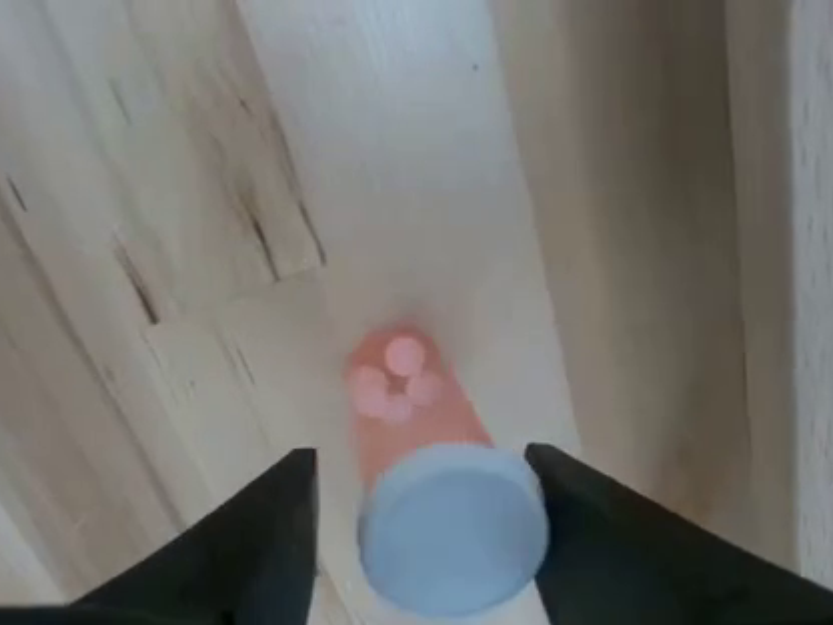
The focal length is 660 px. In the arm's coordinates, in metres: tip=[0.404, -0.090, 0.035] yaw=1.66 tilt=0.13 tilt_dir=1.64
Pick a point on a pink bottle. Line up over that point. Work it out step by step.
Pink bottle: at (437, 499)
Spot straight below the gripper: (419, 474)
Error right in the image ≈ -0.002 m
Error up in the image ≈ 0.007 m, after correcting for the viewing angle (in raw pixels, the point is below the landing spot)
Image right, in the arm's axes = (cos(yaw), sin(yaw)) = (cos(1.66), sin(1.66)) = (-0.089, 0.996)
Image up, in the arm's axes = (-sin(yaw), cos(yaw)) = (-0.996, -0.089)
Move = error right × image right + error up × image up = -0.002 × (-0.089, 0.996) + 0.007 × (-0.996, -0.089) = (-0.007, -0.003) m
Goal = tip + move = (0.404, -0.090) + (-0.007, -0.003) = (0.397, -0.093) m
Length of the move = √((-0.007)² + (-0.003)²) = 0.008 m
Already lined up (within 0.02 m)? 0.008 < 0.02, so yes
